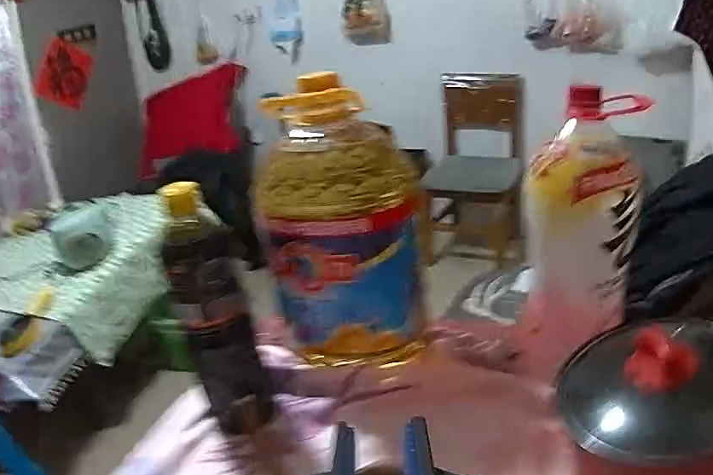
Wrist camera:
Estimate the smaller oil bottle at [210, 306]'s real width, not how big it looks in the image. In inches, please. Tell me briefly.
In reality, the smaller oil bottle at [210, 306] is 2.7 in wide.

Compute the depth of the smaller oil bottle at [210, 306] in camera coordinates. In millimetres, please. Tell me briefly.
The depth of the smaller oil bottle at [210, 306] is 470 mm.

